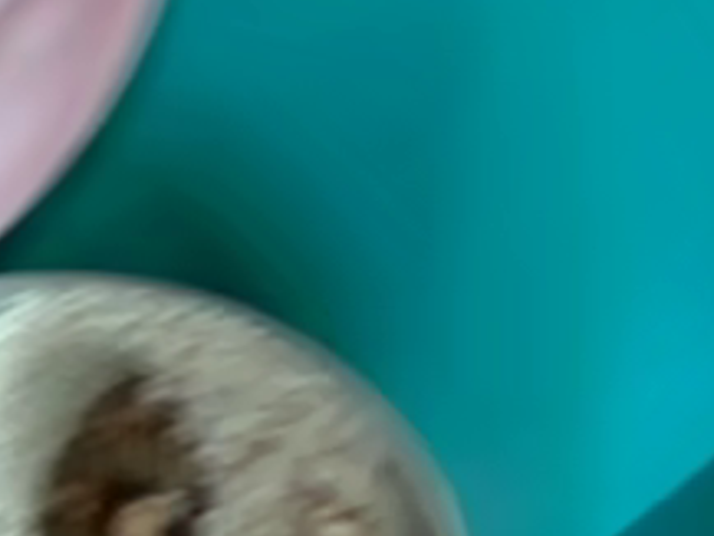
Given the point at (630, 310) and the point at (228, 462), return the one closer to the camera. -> The point at (228, 462) is closer to the camera.
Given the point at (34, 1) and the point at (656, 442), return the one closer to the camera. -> The point at (34, 1) is closer to the camera.
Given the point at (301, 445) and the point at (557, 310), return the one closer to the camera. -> The point at (301, 445) is closer to the camera.
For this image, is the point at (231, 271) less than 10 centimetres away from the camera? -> no
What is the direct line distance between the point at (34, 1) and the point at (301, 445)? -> Roughly 8.3 centimetres.
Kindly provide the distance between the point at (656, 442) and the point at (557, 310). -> Looks like 3.7 centimetres.
